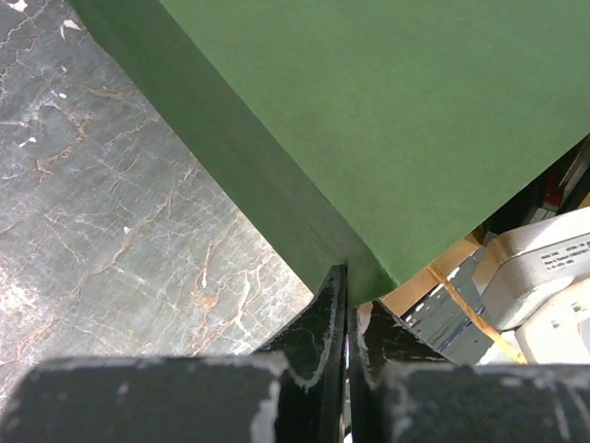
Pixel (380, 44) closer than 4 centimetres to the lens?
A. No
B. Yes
A

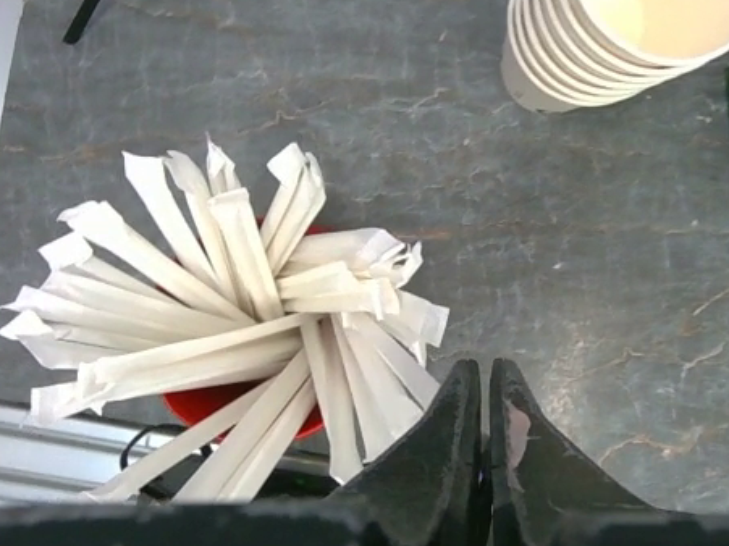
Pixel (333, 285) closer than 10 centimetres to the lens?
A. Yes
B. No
B

